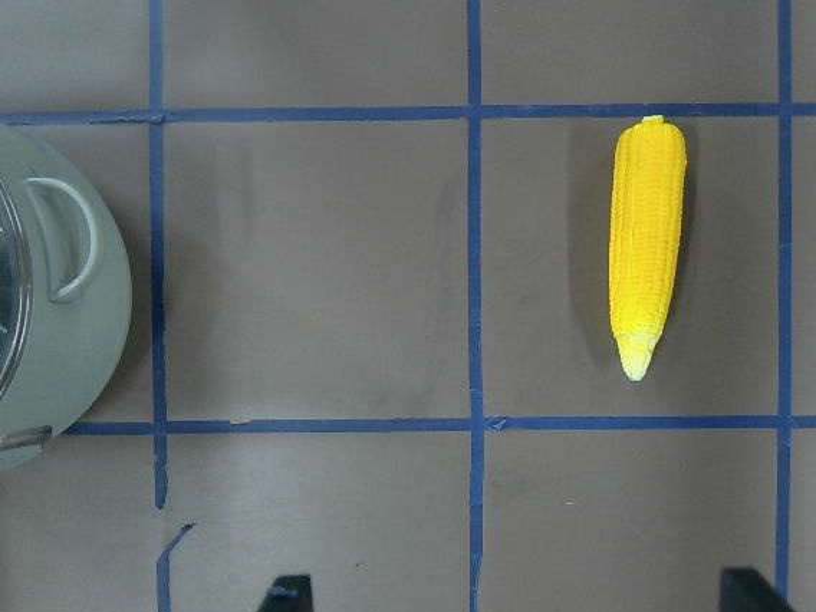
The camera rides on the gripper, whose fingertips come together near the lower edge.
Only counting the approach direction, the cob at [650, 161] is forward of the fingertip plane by 32.0 centimeters.
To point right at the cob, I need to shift 11.5 centimeters to the right and 15.4 centimeters up.
